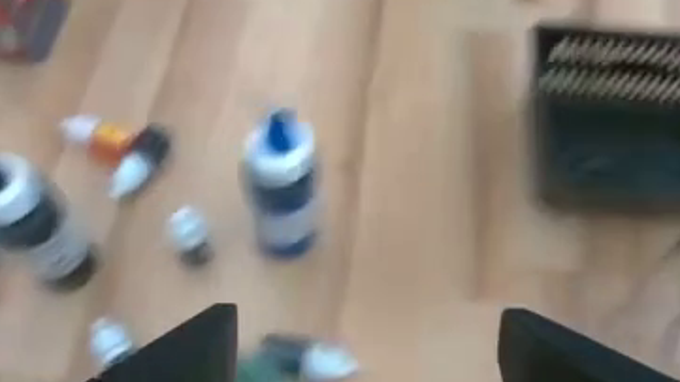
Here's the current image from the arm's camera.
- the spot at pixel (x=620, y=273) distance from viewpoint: 14.0 in.
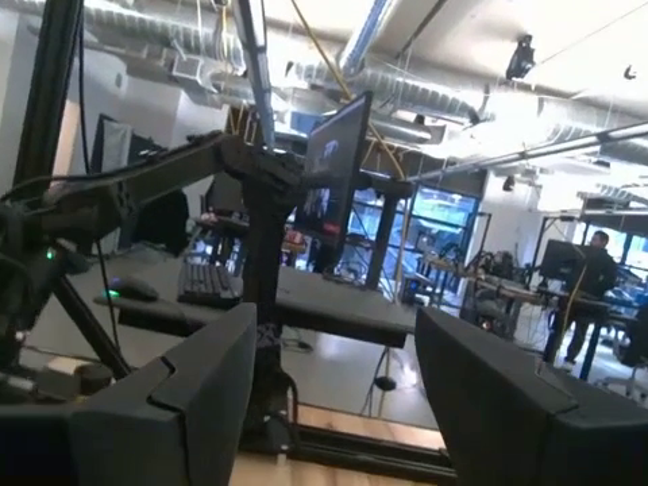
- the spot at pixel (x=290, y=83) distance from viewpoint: 187.9 in.
